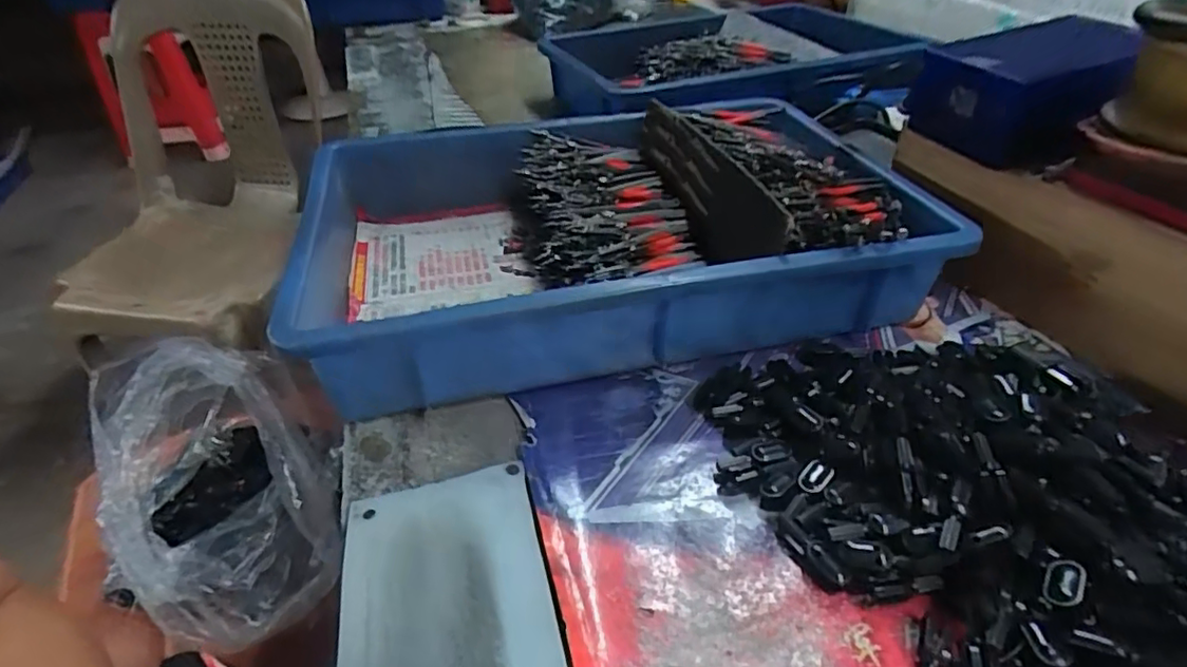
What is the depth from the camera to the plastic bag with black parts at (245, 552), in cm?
46.0
